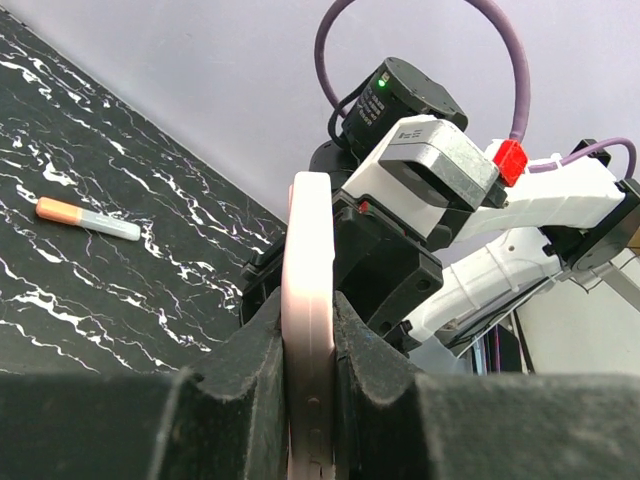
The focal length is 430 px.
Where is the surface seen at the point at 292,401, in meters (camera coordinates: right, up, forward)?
(-0.006, -0.036, 0.095)

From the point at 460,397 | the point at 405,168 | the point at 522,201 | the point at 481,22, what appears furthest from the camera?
the point at 481,22

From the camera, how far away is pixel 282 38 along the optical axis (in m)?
0.68

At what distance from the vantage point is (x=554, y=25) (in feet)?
2.02

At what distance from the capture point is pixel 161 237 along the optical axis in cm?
59.0

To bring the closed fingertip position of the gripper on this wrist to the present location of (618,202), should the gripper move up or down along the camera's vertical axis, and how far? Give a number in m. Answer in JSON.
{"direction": "up", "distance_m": 0.055}

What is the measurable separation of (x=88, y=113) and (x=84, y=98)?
3.9 cm

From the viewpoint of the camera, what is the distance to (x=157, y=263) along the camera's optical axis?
0.56 meters

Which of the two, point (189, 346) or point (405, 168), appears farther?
point (189, 346)

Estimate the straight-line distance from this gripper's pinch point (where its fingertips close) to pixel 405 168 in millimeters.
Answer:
87

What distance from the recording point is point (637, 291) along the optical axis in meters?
0.81

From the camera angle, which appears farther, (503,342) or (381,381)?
(503,342)

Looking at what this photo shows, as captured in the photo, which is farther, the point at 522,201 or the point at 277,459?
the point at 522,201

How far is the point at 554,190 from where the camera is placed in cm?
39.0

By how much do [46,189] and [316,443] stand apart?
54.9 centimetres

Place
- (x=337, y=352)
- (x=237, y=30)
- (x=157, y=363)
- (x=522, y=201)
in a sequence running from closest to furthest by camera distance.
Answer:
(x=337, y=352), (x=522, y=201), (x=157, y=363), (x=237, y=30)

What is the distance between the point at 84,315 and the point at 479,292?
1.463ft

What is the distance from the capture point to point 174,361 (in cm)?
48.2

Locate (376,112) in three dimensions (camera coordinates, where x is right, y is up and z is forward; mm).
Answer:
(35, 78, 267)

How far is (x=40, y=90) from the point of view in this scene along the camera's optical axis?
62.5 centimetres

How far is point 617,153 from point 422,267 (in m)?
0.58

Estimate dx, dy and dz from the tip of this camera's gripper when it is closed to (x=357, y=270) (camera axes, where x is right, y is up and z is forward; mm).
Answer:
(25, 2, 93)

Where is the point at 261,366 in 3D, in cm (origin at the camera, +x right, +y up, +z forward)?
(-1.1, -2.3, 7.8)

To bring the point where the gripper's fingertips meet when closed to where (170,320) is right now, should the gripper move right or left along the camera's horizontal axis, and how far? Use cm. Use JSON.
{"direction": "left", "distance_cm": 17.5}

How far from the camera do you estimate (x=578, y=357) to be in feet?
8.53

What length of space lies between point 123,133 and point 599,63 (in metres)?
0.73

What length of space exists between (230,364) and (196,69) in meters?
0.74
